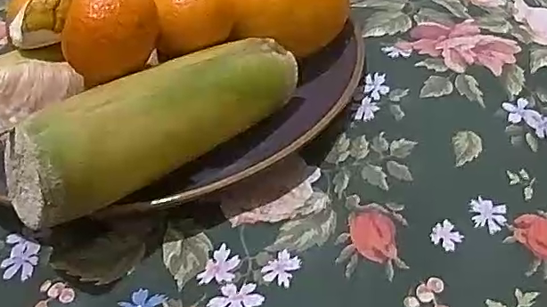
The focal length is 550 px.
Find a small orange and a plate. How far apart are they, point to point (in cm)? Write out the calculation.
Small orange: pixel (110, 28), depth ≈ 17.2 cm
Plate: pixel (329, 76), depth ≈ 22.0 cm
Gap across the image ≈ 8.2 cm
Depth gap = 22.0 − 17.2 = 4.8 cm
Total distance = √(gap across the image² + depth gap²) = √(8.2² + 4.8²) = 9.5 cm
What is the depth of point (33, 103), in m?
0.194
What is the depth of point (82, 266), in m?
0.191
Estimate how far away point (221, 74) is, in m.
0.188
